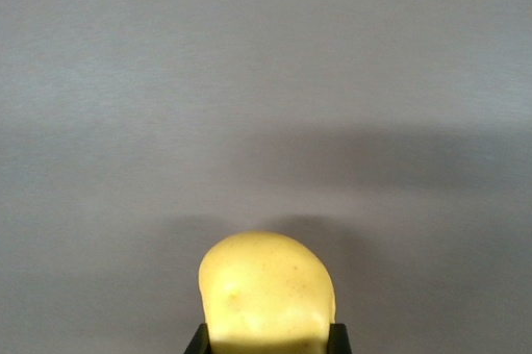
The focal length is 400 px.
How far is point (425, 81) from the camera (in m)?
0.187
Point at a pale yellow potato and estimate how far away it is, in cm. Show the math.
Pixel: (266, 288)
Endpoints: (211, 343), (326, 343)
Size in the image = 326 - 211 = 115 px
Actual size ~ 4.1 cm
Distance from the camera = focal length * actual size / size in the image = 400 * 4.1 / 115 = 14.3 cm
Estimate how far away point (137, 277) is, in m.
0.203
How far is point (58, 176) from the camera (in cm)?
19.2
